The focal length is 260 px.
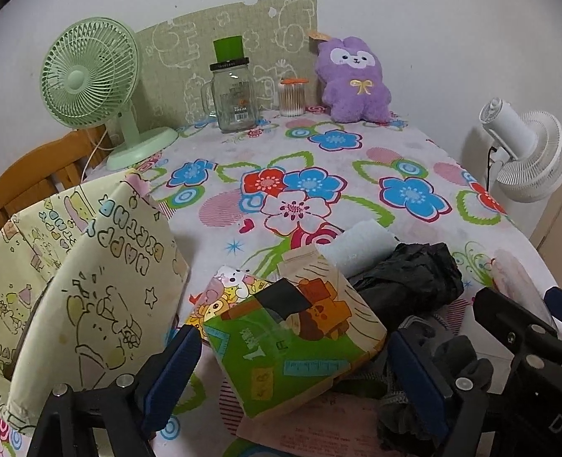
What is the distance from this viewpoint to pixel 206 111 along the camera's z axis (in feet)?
1.858

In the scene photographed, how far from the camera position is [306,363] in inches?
3.66

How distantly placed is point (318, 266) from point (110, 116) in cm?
46.9

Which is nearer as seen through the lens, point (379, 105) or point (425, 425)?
point (425, 425)

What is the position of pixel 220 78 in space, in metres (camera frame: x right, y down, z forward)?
(-0.110, -0.272, 0.397)

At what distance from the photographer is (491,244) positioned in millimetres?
187

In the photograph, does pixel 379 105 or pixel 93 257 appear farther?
pixel 379 105

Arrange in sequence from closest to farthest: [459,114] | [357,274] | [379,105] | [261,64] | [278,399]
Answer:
[278,399]
[357,274]
[379,105]
[261,64]
[459,114]

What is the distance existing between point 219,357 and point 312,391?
0.043 m

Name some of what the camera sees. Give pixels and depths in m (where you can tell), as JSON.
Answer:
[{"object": "yellow fabric bin", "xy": [82, 300], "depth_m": 0.085}, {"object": "desk", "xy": [416, 149], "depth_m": 0.349}, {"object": "purple plush", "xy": [354, 77], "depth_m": 0.414}, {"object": "green tissue pack", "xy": [295, 333], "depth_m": 0.103}, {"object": "glass jar", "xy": [235, 90]}, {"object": "green fan", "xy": [90, 77]}]

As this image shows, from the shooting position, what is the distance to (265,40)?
46.5 centimetres

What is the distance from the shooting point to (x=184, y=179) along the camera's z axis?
34.0 cm

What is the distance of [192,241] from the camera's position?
23.3cm

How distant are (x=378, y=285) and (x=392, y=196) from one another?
14.6 cm

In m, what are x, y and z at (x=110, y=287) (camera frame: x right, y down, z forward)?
(-0.086, 0.027, 0.106)

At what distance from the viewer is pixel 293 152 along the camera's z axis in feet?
1.168

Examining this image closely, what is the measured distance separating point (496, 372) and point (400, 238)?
138 millimetres

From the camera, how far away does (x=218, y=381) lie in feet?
0.433
